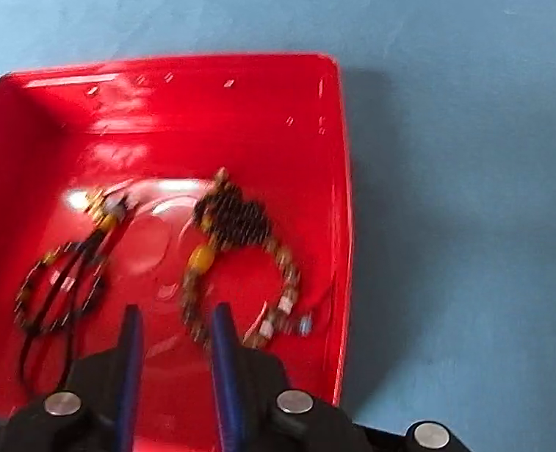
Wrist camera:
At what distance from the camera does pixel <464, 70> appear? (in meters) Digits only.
0.356

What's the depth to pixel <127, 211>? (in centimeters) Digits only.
28.3

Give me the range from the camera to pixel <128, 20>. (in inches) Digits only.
16.6

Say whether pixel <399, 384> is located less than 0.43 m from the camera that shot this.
yes

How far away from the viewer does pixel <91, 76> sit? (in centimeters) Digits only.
28.3

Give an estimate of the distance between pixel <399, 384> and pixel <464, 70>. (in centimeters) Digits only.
27.2

